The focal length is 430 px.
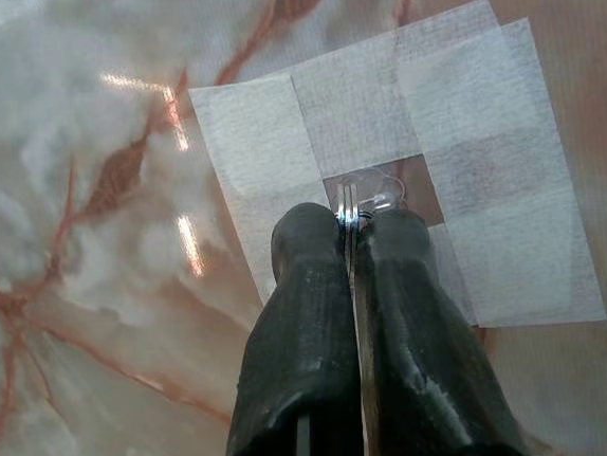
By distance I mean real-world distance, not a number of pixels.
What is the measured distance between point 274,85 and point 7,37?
0.340 ft

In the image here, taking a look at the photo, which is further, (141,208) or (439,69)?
(141,208)

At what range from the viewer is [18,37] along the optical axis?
0.157 metres

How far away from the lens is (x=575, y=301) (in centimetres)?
12.6

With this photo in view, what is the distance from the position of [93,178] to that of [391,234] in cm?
12.6

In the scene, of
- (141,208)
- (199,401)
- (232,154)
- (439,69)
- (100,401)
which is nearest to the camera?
(439,69)

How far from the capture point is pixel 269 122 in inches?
5.45

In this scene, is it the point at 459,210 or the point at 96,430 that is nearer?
the point at 459,210

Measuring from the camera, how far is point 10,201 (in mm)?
185

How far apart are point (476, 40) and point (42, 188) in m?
0.169

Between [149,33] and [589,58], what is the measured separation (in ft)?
0.428

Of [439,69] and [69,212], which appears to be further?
[69,212]

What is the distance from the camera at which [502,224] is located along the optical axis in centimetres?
12.5

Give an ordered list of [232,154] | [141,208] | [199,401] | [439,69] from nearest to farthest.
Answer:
[439,69], [232,154], [141,208], [199,401]

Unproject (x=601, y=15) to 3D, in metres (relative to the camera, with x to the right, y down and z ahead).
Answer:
(0.074, -0.053, 0.103)

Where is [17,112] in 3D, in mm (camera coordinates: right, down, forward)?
(-110, -45, 168)

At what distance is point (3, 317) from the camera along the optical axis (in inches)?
8.32

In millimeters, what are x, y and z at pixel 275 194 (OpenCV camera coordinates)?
(-9, -11, 145)

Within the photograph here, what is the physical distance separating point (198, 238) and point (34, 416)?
0.153 m

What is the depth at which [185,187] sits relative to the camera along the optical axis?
6.17 inches

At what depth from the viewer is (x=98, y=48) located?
0.490ft

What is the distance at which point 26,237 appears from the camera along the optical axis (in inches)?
7.47
